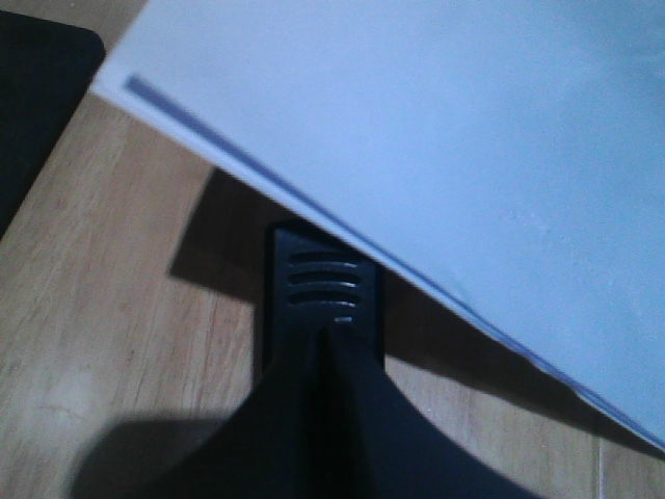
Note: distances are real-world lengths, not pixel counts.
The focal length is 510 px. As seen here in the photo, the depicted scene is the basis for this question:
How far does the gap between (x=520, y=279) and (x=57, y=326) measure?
18.5cm

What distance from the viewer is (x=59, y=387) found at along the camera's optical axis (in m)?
0.21

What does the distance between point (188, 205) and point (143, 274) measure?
38 millimetres

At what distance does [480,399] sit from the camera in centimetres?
20.5

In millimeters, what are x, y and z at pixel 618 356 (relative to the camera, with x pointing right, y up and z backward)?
(102, -43, -177)

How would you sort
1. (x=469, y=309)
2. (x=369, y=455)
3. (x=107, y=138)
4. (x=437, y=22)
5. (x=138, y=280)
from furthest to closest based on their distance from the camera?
(x=107, y=138) > (x=138, y=280) > (x=437, y=22) > (x=469, y=309) > (x=369, y=455)

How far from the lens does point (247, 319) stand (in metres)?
0.22

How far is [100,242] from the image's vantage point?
0.781ft

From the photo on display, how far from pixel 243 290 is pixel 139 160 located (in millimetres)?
88

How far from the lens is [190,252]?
23.3cm

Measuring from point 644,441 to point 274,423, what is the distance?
0.618ft

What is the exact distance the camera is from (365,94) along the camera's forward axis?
0.529 ft

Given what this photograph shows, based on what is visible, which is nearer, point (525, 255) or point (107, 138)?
point (525, 255)

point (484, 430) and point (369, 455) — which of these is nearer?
point (369, 455)

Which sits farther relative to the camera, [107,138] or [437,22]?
[107,138]

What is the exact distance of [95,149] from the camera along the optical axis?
0.841 ft

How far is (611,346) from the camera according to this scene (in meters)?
0.18

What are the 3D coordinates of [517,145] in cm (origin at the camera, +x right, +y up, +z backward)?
(7.2, 3.1, -18.8)

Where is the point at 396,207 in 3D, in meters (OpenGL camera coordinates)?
(0.022, 0.006, -0.149)

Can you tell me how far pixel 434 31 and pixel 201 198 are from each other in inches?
4.95

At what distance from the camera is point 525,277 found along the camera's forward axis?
0.553 ft

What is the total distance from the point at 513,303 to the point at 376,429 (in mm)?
104

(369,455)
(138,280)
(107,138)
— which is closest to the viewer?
(369,455)
